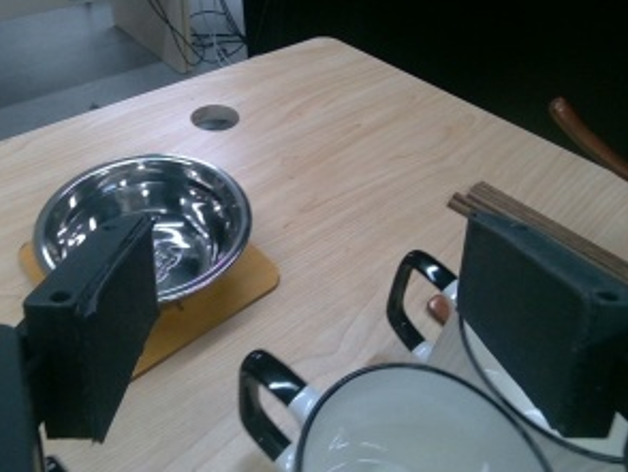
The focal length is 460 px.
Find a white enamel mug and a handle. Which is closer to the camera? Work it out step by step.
White enamel mug: at (400, 419), depth ≈ 17.4 cm
Handle: at (419, 263), depth ≈ 23.7 cm
Comparison: 17.4 < 23.7
Closer to the camera: white enamel mug
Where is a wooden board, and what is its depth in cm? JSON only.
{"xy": [193, 317], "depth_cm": 29.8}
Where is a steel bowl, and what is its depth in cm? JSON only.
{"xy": [174, 189], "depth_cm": 34.3}
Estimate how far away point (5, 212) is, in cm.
36.4
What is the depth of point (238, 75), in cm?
54.1
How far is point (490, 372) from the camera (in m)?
0.180
